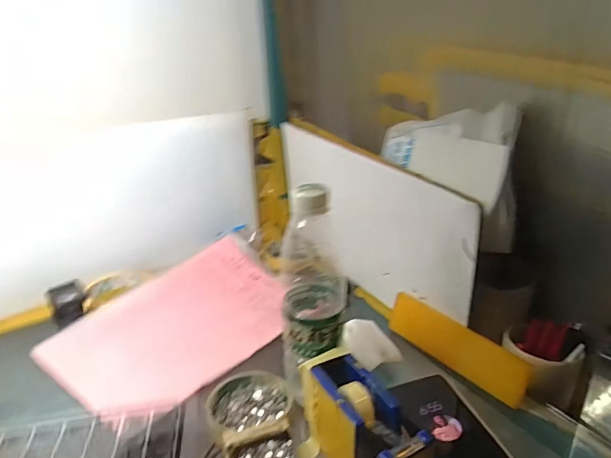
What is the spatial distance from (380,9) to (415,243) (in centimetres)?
43.8

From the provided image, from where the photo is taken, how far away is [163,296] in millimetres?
700

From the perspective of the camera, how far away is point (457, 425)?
1.406 ft

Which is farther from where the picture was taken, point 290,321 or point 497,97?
point 497,97

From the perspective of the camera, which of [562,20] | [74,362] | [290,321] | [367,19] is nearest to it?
[290,321]

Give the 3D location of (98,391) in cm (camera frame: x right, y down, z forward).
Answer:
(-22.7, 18.0, 53.3)

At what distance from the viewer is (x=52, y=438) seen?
47.4 cm

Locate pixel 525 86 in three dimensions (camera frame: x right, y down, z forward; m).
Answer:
(0.256, -0.165, 0.537)

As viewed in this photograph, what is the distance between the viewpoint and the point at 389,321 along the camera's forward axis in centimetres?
61.5

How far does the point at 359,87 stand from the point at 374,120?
6.7cm

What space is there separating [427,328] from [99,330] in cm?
41.6

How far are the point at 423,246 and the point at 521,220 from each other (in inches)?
4.92

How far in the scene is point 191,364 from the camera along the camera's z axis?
0.586 m

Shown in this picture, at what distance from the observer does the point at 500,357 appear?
48.6cm

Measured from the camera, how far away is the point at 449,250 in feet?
1.669

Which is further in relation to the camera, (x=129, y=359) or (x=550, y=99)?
(x=129, y=359)

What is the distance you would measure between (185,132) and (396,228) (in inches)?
17.78

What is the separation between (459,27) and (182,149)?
503 millimetres

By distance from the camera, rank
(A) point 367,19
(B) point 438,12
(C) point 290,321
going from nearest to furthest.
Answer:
(C) point 290,321
(B) point 438,12
(A) point 367,19

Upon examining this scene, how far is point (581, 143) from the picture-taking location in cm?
46.9

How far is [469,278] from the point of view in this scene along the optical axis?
0.493 metres

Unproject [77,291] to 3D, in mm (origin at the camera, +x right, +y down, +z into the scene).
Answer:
(-308, 87, 667)

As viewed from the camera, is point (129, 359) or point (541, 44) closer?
point (541, 44)
